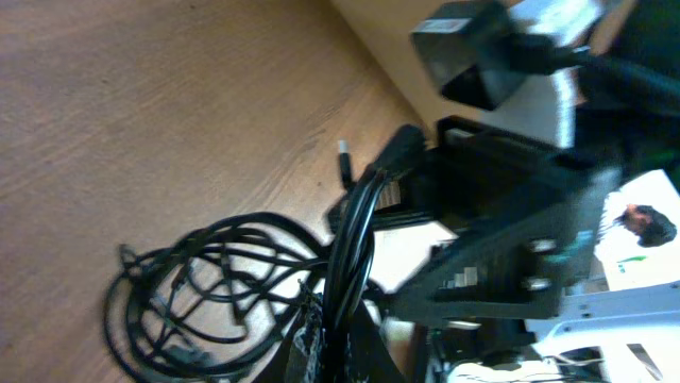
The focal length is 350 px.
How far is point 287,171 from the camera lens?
19.19 inches

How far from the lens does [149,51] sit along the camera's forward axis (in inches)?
16.13

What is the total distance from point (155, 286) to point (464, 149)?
0.29m

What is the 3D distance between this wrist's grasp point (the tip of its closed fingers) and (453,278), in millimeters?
67

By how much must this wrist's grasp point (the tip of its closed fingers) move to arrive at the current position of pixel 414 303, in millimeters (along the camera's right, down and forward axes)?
(31, 12, 46)

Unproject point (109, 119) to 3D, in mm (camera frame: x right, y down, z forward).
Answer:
(-232, -73, 344)

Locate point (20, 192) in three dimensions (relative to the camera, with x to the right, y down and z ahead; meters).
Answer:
(-0.255, 0.000, 0.273)

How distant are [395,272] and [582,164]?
451 millimetres

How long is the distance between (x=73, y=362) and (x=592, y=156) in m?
0.35

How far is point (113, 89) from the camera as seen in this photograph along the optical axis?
359 mm

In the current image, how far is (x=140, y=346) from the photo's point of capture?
28.7 centimetres

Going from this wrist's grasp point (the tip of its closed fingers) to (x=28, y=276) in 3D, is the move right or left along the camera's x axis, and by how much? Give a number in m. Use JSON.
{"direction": "left", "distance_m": 0.233}

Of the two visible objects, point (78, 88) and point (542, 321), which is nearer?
point (78, 88)

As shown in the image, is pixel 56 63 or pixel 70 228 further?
pixel 56 63

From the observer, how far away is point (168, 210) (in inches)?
13.73

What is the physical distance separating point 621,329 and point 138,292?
0.50 meters

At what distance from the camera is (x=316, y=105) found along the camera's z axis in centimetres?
60.3

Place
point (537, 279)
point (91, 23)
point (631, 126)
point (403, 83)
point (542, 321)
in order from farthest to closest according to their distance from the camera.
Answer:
point (403, 83) → point (542, 321) → point (91, 23) → point (631, 126) → point (537, 279)

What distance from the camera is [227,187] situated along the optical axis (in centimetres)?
40.9

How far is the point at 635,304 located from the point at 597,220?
335 millimetres

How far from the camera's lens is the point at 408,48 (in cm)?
84.1

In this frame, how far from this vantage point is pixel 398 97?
86.8 centimetres

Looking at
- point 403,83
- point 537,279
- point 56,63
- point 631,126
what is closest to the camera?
point 537,279

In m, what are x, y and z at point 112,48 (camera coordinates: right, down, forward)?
(-0.252, -0.159, 0.377)

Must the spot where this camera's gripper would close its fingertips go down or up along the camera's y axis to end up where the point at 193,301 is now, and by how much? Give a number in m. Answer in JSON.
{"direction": "down", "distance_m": 0.071}

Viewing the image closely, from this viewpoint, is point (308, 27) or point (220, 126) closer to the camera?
point (220, 126)

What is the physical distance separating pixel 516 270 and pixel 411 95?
0.81 m
